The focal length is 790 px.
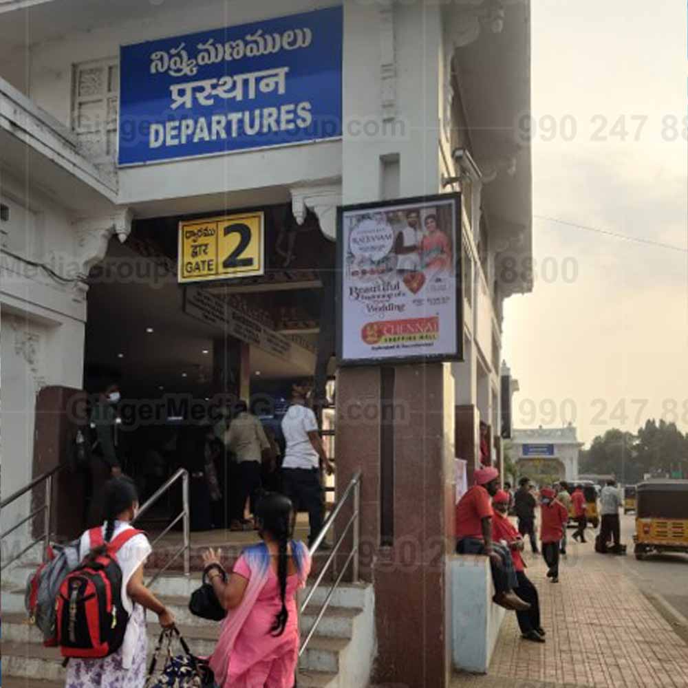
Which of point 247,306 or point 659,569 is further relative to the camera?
point 659,569

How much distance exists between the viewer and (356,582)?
6637mm

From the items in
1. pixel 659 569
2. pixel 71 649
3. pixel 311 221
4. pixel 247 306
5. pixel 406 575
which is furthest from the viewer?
pixel 659 569

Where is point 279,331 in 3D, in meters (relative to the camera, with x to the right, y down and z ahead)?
(-1.19, -0.24, 14.57)

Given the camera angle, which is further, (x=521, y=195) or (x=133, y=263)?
(x=521, y=195)

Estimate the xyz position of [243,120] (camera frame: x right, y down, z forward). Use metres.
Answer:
(-1.00, -2.23, 7.86)

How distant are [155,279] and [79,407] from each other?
156 inches

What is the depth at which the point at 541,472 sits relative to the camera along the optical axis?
6341 cm

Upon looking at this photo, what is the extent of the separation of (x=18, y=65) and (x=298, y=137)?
3532 millimetres

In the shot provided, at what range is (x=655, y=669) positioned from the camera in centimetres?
738

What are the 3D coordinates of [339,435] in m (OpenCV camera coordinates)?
(-0.04, 0.81, 7.02)

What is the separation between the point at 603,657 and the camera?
7770mm

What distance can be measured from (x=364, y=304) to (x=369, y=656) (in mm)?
2990

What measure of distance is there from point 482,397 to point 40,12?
29.1 ft

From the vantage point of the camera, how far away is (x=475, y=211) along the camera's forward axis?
1148 centimetres

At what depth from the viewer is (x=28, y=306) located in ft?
24.5

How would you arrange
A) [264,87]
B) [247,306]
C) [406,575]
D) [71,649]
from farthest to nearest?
1. [247,306]
2. [264,87]
3. [406,575]
4. [71,649]

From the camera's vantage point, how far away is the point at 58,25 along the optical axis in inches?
331

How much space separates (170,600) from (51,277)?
3.41 metres

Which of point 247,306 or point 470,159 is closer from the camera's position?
point 470,159

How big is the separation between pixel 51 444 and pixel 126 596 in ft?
14.5

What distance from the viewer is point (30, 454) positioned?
7.73m

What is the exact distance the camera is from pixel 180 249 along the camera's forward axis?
843 centimetres
